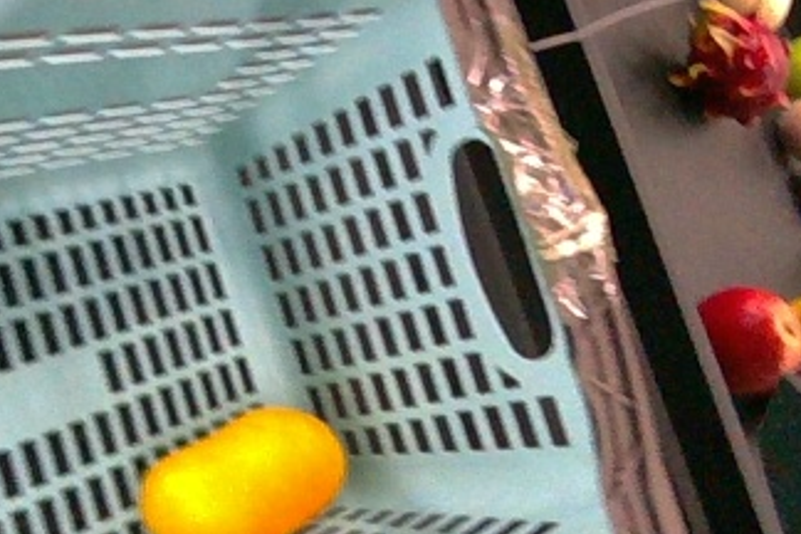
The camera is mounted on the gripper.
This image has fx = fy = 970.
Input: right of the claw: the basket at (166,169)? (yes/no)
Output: No.
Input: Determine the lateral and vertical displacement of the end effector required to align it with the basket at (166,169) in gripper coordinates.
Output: Left: 71 mm and down: 190 mm.
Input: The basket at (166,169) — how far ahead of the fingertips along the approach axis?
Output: 401 mm.
